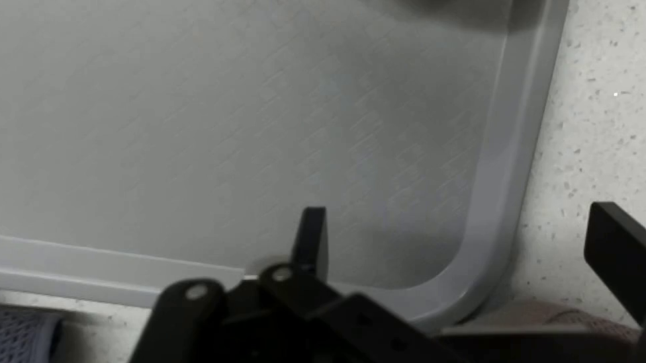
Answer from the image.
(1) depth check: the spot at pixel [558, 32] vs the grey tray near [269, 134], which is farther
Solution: the grey tray near [269, 134]
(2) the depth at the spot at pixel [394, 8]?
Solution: 22.1 centimetres
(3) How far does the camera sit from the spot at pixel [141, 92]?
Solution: 23.9 centimetres
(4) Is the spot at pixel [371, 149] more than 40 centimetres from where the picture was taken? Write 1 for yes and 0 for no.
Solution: 0
